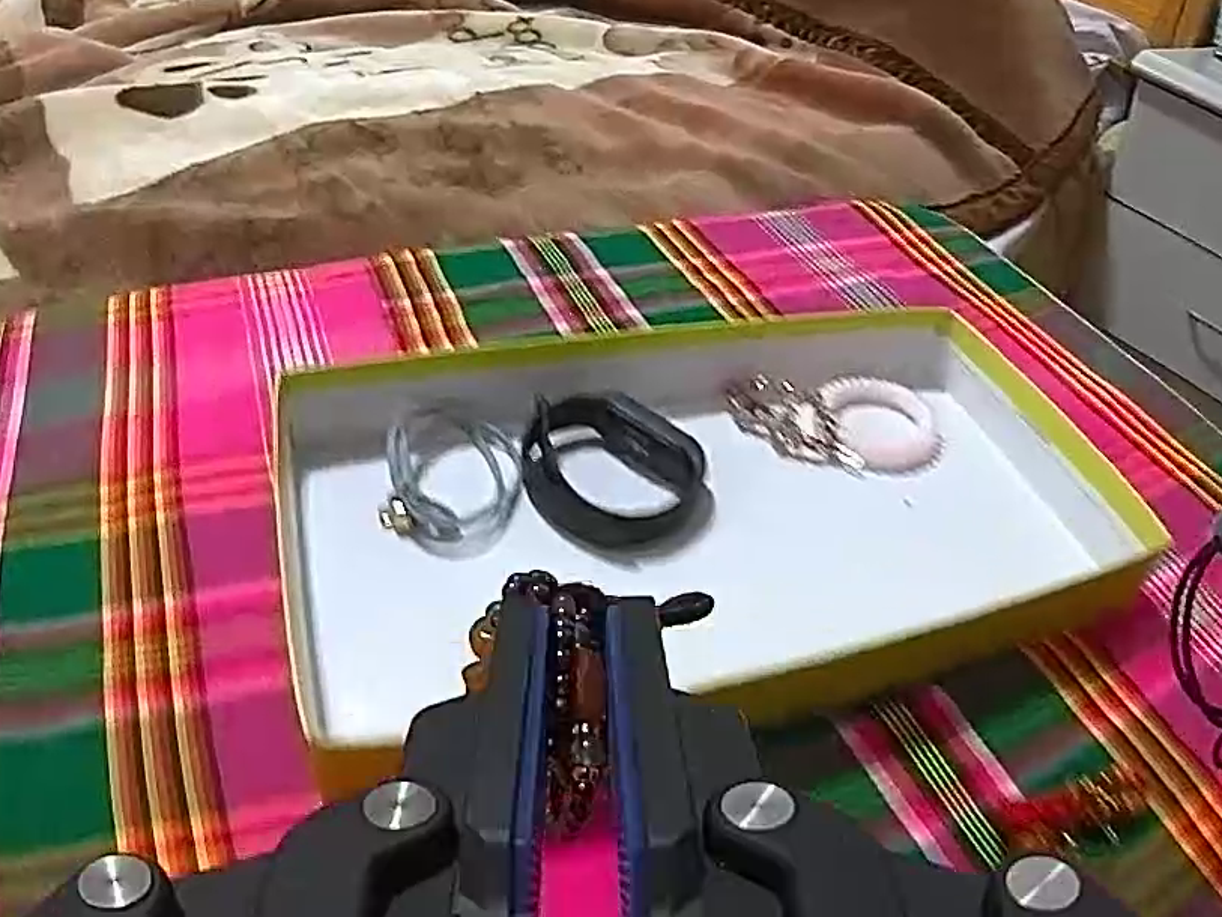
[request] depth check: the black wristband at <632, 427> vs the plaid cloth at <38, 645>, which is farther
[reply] The black wristband
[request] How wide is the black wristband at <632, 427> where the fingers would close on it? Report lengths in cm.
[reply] 6.2 cm
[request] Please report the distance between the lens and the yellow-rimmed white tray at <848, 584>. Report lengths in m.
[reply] 0.291 m
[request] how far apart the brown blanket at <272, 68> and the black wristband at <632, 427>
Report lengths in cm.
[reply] 65.8 cm
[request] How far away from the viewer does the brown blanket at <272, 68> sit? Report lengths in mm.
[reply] 810 mm
